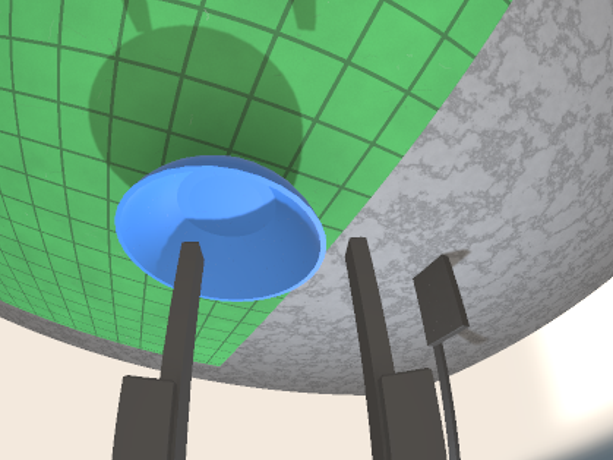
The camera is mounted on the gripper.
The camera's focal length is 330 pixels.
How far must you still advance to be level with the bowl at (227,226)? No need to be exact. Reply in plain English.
I'd say 58 millimeters.
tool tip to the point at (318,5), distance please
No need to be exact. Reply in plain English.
104 millimeters.
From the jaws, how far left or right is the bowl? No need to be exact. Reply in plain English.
Around 29 millimeters to the left.
